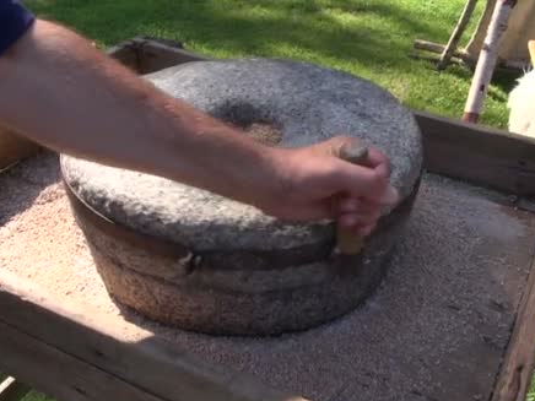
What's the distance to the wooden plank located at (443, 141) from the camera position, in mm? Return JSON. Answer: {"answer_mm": 1551}
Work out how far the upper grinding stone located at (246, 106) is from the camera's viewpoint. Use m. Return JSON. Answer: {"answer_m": 1.364}
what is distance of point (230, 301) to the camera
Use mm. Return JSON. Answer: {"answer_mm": 1224}
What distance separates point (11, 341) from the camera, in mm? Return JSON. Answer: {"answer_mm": 1214}
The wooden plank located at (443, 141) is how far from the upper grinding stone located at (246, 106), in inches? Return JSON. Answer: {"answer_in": 13.3}
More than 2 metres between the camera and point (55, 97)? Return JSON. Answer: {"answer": false}
